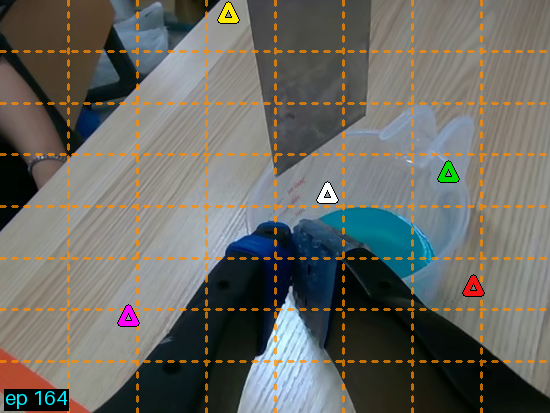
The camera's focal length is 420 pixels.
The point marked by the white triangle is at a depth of 24 cm.
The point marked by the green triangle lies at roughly 18 cm from the camera.
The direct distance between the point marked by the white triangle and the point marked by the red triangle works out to 10 cm.
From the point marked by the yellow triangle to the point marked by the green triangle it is 42 cm.
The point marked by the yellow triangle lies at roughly 52 cm from the camera.
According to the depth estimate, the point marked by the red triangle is 24 cm from the camera.
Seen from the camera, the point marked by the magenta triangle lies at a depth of 28 cm.
